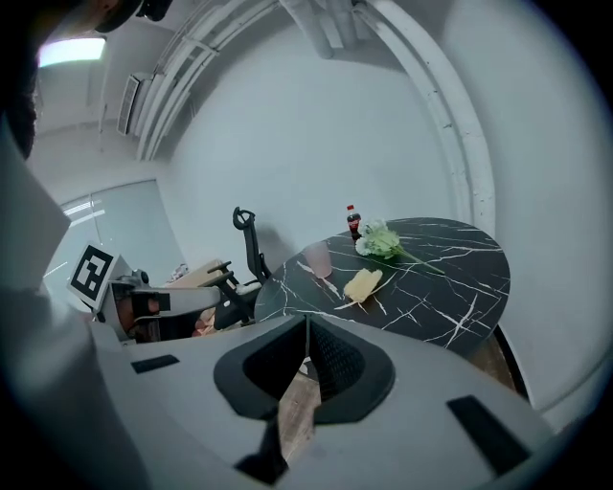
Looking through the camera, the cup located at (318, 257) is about 0.422 meters away.
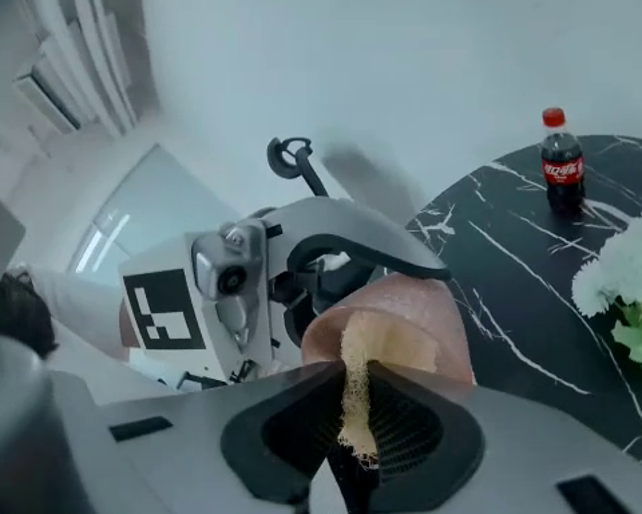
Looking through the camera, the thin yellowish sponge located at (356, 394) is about 0.093 meters away.
